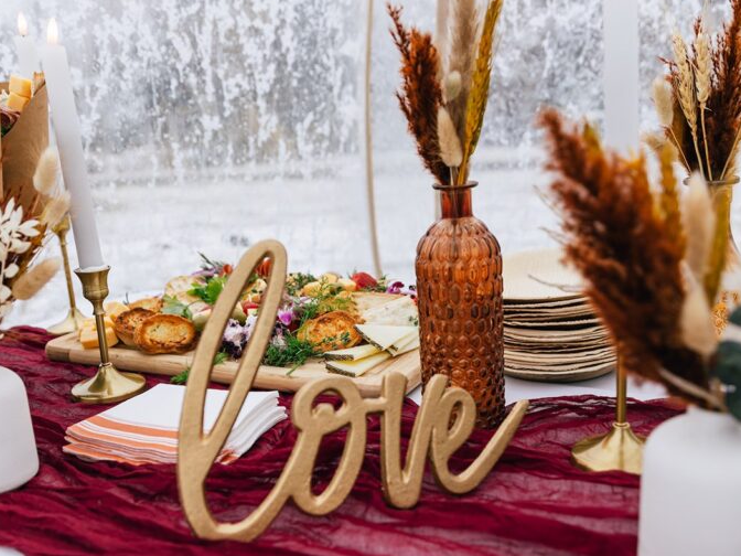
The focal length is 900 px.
Looking at the picture, what's the actual width of the textured glass vase at (462, 302)? Answer in a sentence. To fit around the textured glass vase at (462, 302), the fingers should spread 8.0 centimetres.
So how far away from us is the striped cloth napkin at (160, 428) in this picture? Answer in a sentence. In this image, the depth of the striped cloth napkin at (160, 428) is roughly 90.2 centimetres.
From end to end, how long is the striped cloth napkin at (160, 428)? Answer in a sentence. The estimated length of the striped cloth napkin at (160, 428) is 22.0 centimetres.
